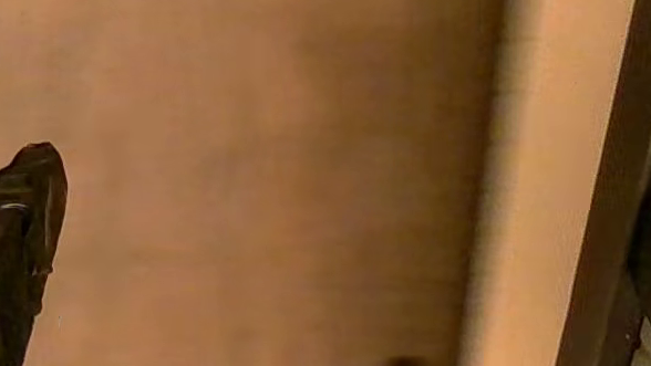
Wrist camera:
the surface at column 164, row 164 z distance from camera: 39.3 centimetres
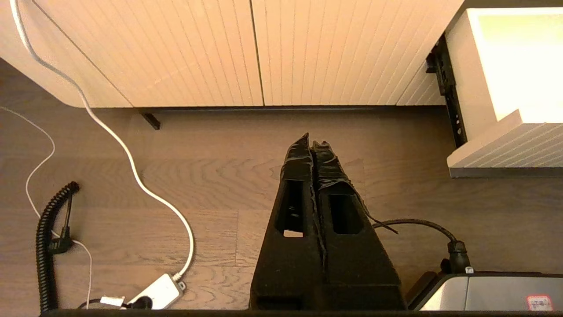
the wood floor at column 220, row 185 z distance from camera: 73.0 centimetres
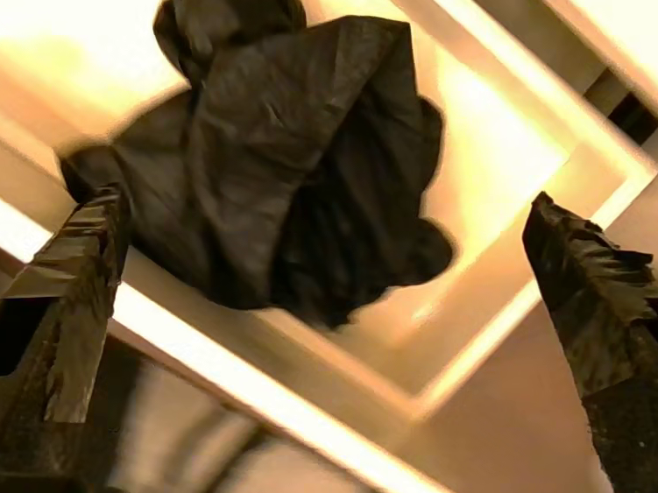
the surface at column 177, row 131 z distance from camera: 29.4 centimetres
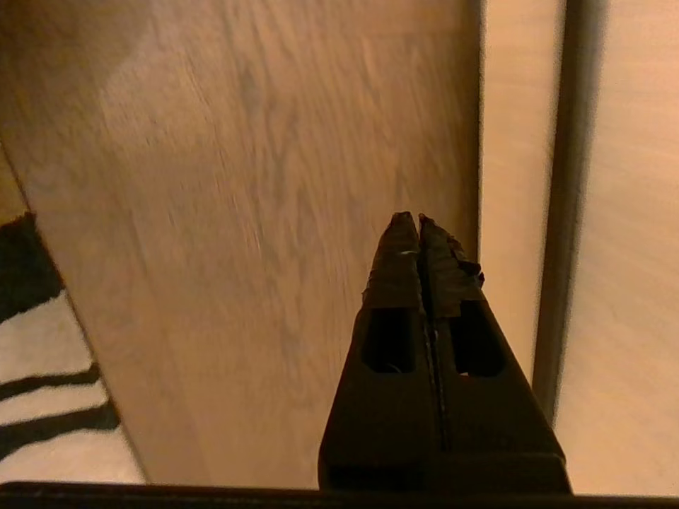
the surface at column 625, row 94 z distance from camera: 23.2 centimetres
